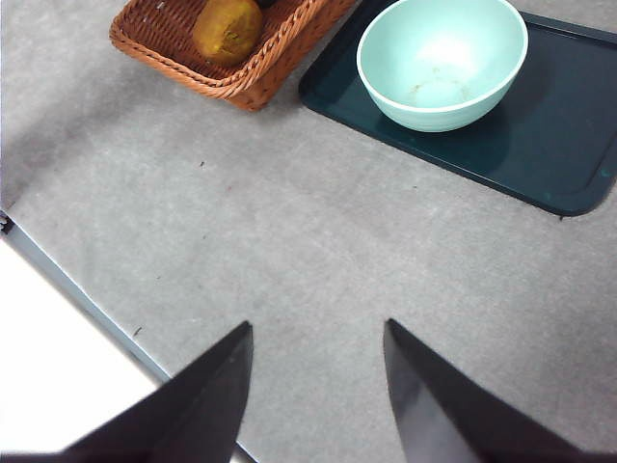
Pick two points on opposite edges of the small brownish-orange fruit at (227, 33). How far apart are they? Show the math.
Physical size: about 6.6 cm
Edges: (192, 33), (260, 33)
Size in pixels = 260 - 192 = 68 px
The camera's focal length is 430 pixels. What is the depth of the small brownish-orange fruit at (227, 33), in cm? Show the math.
Depth = focal length * physical size / size in pixels = 430 * 6.6 / 68 = 41.7 cm
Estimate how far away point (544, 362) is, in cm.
27.1
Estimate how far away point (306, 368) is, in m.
0.306
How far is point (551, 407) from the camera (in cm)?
26.0
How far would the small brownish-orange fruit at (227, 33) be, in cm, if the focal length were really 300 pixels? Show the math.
Depth = focal length * physical size / size in pixels = 300 * 6.6 / 68 = 29.1 cm
